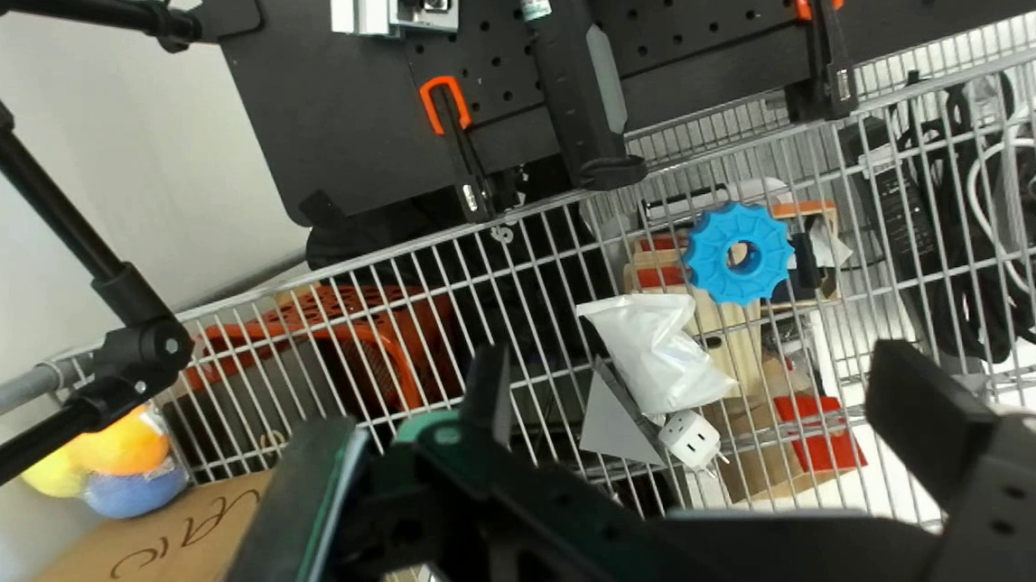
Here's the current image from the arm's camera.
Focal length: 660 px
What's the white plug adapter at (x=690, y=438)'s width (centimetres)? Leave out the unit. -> 5.3
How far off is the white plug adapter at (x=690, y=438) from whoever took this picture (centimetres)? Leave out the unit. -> 59.2
